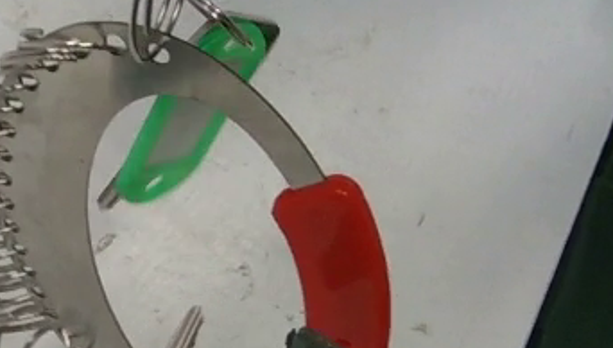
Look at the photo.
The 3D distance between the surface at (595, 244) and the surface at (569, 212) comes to 1.7 cm.
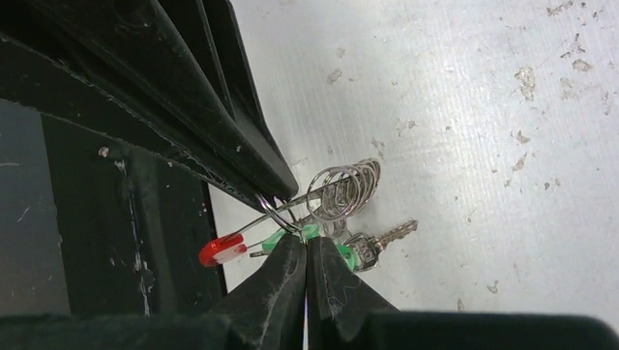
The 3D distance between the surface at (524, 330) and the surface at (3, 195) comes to 43.0 cm.
